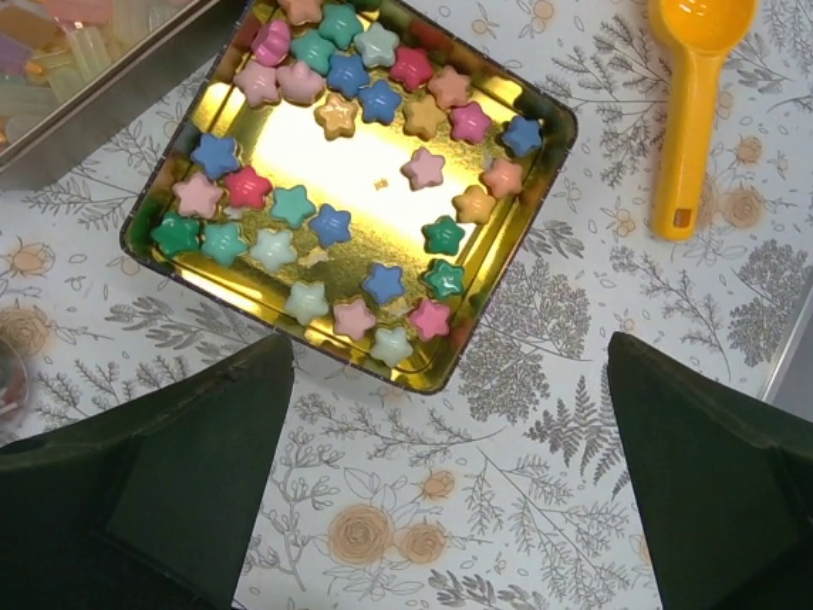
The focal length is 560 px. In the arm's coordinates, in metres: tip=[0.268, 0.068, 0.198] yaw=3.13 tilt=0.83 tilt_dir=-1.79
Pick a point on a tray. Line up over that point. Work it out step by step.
Tray: pixel (351, 175)
Spot straight below the gripper: (387, 291)
Gap right in the image ≈ -0.020 m
Gap up in the image ≈ 0.065 m
Image right, in the arm's axes = (cos(yaw), sin(yaw)) = (cos(3.13), sin(3.13)) = (-1.000, 0.012)
Image up, in the arm's axes = (-sin(yaw), cos(yaw)) = (-0.012, -1.000)
Move = gap right × image right + gap up × image up = -0.020 × (-1.000, 0.012) + 0.065 × (-0.012, -1.000) = (0.019, -0.065) m
New position = tip + move = (0.268, 0.068) + (0.019, -0.065) = (0.287, 0.003) m
Distance to move = √(0.019² + (-0.065)²) = 0.068 m
Already lined up (within 0.02 m)? 0.068 ≥ 0.02, so no
